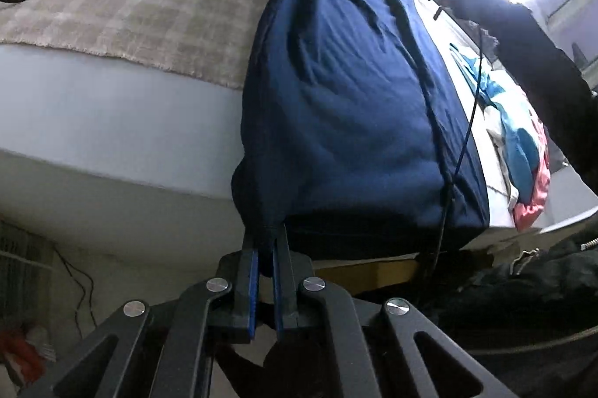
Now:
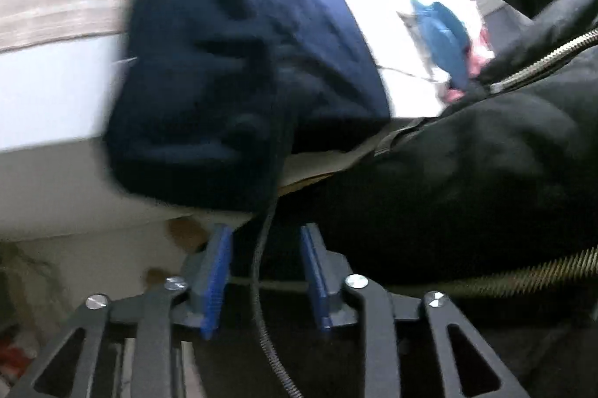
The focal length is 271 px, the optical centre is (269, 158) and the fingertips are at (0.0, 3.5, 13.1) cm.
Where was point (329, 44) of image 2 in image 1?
[466, 166]
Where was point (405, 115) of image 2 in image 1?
[493, 224]
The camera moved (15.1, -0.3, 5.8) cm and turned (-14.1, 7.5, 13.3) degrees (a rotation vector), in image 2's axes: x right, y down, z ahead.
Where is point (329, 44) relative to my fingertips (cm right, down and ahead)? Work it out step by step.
Same point in image 1: (466, 166)
Lens distortion: too large to triangulate
Depth ≈ 24.8 cm
Right of the camera ≈ 6.0 cm
Down from the camera ≈ -11.3 cm
From the fingertips = (right, down, depth) − fingertips = (6.0, -11.3, 24.8) − (0.0, 3.5, 13.1) = (6.0, -14.8, 11.7) cm
Between the fingers? no
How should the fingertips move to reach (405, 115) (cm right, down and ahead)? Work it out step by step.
Same point in image 1: (493, 224)
Lens distortion: too large to triangulate
Depth ≈ 31.0 cm
Right of the camera ≈ 17.4 cm
Down from the camera ≈ -5.5 cm
From the fingertips = (right, down, depth) − fingertips = (17.4, -5.5, 31.0) − (0.0, 3.5, 13.1) = (17.4, -9.0, 17.9) cm
Between the fingers? no
